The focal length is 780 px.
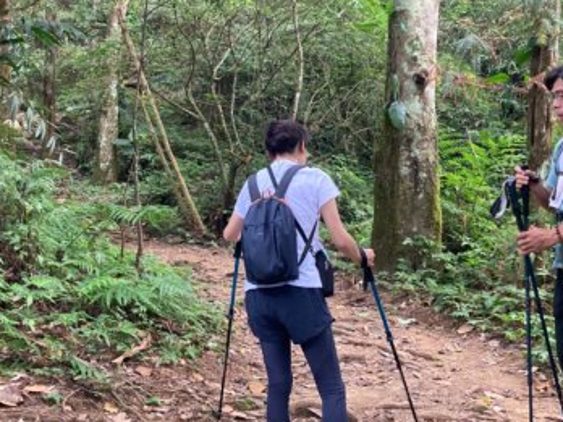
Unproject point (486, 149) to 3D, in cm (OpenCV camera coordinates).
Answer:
(331, -100, 1281)

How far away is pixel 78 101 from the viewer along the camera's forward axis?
19.4 metres

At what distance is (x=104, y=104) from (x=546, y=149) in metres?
11.8

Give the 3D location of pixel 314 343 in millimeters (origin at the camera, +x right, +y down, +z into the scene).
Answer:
(168, 684, 4065)

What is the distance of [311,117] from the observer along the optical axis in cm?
1580

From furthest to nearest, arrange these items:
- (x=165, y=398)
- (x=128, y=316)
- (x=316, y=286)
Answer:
(x=128, y=316) → (x=165, y=398) → (x=316, y=286)

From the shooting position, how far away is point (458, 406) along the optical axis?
6138mm

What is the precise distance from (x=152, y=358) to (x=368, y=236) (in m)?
6.17

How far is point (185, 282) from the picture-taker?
7.19 m

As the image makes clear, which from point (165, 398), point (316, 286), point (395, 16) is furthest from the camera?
point (395, 16)

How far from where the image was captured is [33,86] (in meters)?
18.2

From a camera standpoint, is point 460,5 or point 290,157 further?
point 460,5

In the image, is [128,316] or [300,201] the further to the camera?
[128,316]

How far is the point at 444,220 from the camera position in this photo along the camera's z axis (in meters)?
10.7

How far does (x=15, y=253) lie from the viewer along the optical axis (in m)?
6.49

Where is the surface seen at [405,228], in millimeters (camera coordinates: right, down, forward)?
(1579, 224, 10103)

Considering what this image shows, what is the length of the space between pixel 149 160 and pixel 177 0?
4.46 metres

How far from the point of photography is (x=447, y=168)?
12.9 m

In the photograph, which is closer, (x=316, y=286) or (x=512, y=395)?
(x=316, y=286)

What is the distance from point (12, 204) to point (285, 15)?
8958 mm

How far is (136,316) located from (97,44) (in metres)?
10.9

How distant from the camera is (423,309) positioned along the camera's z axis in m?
9.11

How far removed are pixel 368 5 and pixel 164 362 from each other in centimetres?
1008
